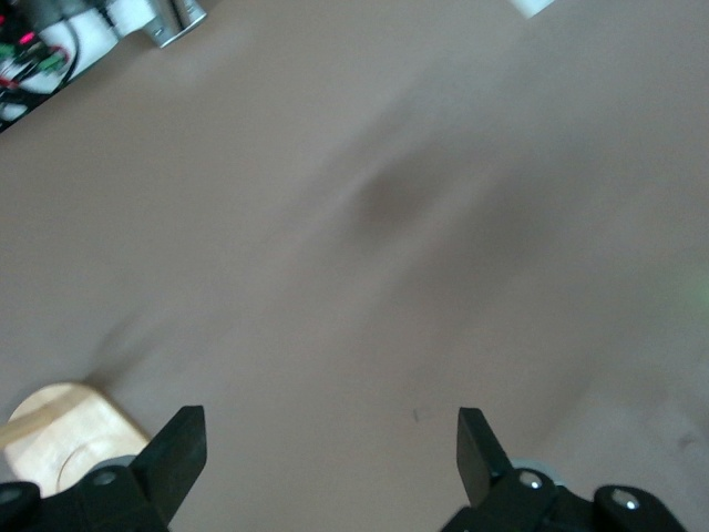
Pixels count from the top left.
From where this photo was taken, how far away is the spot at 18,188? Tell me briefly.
57.2 cm or so.

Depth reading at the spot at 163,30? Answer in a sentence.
I'd estimate 60.6 cm.

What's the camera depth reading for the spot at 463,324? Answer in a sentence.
The spot at 463,324 sits about 65.0 cm away.

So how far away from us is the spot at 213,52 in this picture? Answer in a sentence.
The spot at 213,52 sits about 62.5 cm away.

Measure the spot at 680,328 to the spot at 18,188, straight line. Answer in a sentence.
It's about 102.1 cm.

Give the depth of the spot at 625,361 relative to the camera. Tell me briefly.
About 68.5 cm.

